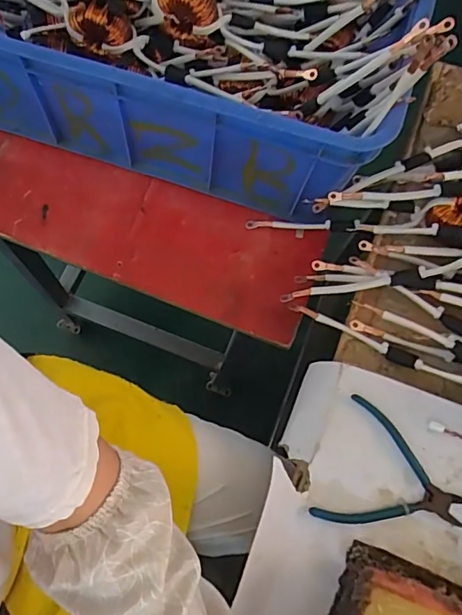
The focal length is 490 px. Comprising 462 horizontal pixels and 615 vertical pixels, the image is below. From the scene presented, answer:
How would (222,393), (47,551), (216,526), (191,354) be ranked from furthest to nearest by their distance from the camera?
(222,393), (191,354), (216,526), (47,551)

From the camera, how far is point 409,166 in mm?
643

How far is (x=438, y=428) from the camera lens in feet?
1.782

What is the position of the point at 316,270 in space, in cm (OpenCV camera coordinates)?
(10.3, -4.8, 62.7)

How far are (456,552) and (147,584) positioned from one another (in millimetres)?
351

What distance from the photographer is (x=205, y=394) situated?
1.244 meters

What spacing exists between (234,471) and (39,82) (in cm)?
52.5

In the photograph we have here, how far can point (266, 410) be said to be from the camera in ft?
4.002

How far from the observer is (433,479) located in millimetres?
536

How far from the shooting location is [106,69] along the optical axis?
19.38 inches

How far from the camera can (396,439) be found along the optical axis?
538 mm

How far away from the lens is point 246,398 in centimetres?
122.9

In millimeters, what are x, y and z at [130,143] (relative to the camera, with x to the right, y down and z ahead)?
(-140, -228, 649)

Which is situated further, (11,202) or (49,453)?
(11,202)

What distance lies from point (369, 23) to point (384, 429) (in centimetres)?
53.8

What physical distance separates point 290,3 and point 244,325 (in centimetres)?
44.3

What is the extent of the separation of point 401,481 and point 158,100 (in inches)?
18.75

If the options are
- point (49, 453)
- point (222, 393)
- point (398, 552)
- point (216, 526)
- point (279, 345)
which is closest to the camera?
point (49, 453)

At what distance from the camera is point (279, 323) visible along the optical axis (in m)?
0.647

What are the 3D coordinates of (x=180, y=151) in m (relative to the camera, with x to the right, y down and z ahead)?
(-0.069, -0.208, 0.632)

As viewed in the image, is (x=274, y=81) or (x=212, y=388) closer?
(x=274, y=81)

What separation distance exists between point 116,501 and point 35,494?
0.064 metres
